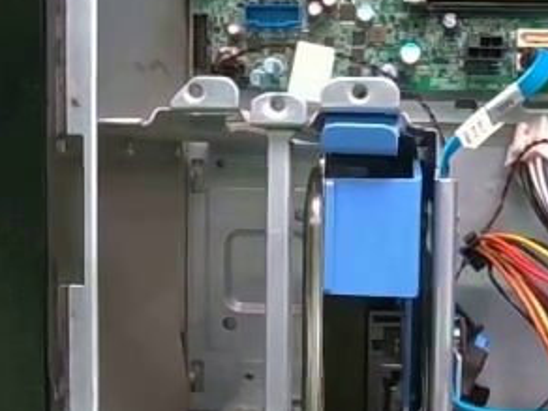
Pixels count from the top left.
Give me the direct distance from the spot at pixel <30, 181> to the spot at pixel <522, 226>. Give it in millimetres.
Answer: Close to 211 mm.
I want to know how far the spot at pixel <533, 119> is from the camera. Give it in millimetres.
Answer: The depth is 296 mm.
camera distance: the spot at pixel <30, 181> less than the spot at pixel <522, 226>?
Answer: yes
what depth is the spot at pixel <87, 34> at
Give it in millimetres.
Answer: 163 mm from the camera.
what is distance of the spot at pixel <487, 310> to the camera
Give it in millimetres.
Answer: 312 mm, roughly.
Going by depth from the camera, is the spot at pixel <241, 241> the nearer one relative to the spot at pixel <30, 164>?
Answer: no
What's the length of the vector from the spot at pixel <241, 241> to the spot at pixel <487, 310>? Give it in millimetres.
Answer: I get 111 mm.
